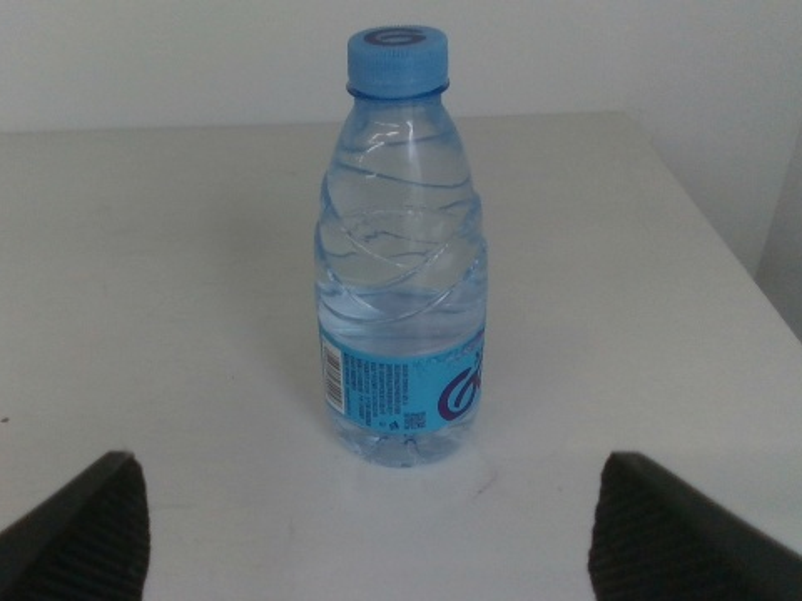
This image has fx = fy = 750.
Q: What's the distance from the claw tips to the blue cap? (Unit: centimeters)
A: 14.7 cm.
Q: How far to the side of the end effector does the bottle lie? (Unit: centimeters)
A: 1.6 cm right.
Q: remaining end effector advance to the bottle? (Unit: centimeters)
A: 14.1 cm.
